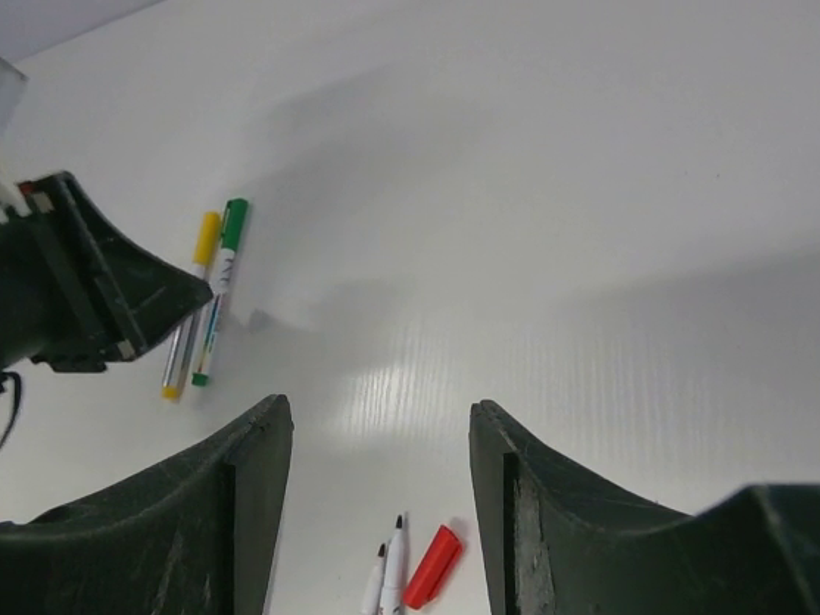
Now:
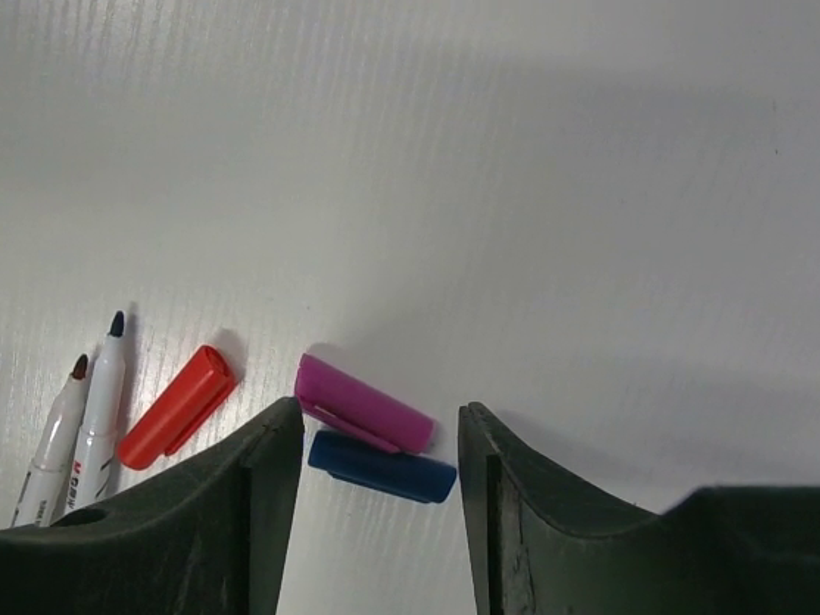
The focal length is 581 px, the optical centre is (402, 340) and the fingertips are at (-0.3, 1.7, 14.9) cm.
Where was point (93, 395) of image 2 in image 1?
[388, 564]
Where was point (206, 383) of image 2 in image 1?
[446, 546]
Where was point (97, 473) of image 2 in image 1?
[392, 613]
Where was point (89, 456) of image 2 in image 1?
[386, 602]
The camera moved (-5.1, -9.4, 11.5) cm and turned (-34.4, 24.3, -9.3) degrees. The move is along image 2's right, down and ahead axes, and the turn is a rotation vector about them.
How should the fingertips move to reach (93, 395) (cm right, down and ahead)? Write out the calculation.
In image 1: (388, 564)
Lens distortion: small
Corrected for the turn = (388, 564) rotated by (34.4, -24.3, 9.3) degrees = (112, 175)
Parallax in y = 175 - 395 = -220 px
Pixels from centre = 175 - 340 = -165 px
Depth = (focal length · move down - pixels from centre · move ahead) / parallax = (581 · (-9.4) - (-165) · 11.5) / (-220) = (-5461.4 - (-1897.5)) / (-220) = -3563.9 / (-220) = 16.2 cm
Right of the camera = (x - centre x) · depth / focal length = (93 - 402) · 16.2 / 581 = -8.6 cm
Down from the camera = (y - centre y) · depth / focal length = (395 - 340) · 16.2 / 581 = 1.5 cm
From the fingertips = (right, down, depth) - fingertips = (-8.6, 1.5, 16.2) - (-0.3, 1.7, 14.9) = (-8.3, -0.2, 1.3) cm
Would closing now pinch that exact spot? no
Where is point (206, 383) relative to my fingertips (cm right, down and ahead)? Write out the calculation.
In image 1: (446, 546)
Lens distortion: small
Corrected for the turn = (446, 546) rotated by (34.4, -24.3, 9.3) degrees = (180, 166)
Parallax in y = 166 - 383 = -217 px
Pixels from centre = 166 - 340 = -174 px
Depth = (focal length · move down - pixels from centre · move ahead) / parallax = (581 · (-9.4) - (-174) · 11.5) / (-217) = (-5461.4 - (-2001)) / (-217) = -3460.4 / (-217) = 15.9 cm
Right of the camera = (x - centre x) · depth / focal length = (206 - 402) · 15.9 / 581 = -5.4 cm
Down from the camera = (y - centre y) · depth / focal length = (383 - 340) · 15.9 / 581 = 1.2 cm
From the fingertips = (right, down, depth) - fingertips = (-5.4, 1.2, 15.9) - (-0.3, 1.7, 14.9) = (-5.1, -0.5, 1.0) cm
Would closing now pinch that exact spot? no
